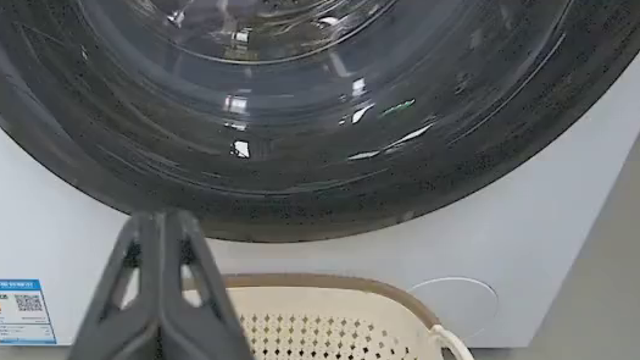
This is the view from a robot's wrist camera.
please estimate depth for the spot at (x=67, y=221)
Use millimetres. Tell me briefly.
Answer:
The camera is separated from the spot at (x=67, y=221) by 522 mm.
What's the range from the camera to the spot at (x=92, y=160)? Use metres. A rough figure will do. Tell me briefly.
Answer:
The depth of the spot at (x=92, y=160) is 0.44 m.
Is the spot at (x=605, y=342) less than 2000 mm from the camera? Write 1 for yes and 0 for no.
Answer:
1
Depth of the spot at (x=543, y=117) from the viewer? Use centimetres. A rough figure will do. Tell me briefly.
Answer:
The z-distance from the camera to the spot at (x=543, y=117) is 47 cm.
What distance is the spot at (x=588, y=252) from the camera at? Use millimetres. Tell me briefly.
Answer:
The distance between the lens and the spot at (x=588, y=252) is 905 mm.
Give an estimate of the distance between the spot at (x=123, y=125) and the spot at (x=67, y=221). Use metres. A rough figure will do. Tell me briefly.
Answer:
The spot at (x=123, y=125) and the spot at (x=67, y=221) sit about 0.14 m from each other.
